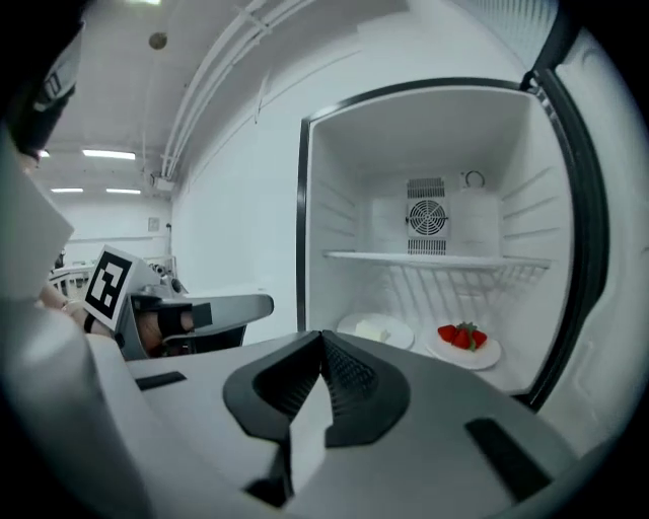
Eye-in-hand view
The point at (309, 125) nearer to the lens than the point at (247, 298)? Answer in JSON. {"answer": false}
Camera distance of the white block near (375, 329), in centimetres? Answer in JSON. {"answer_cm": 27.1}
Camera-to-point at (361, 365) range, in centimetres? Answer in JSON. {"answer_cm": 6.7}
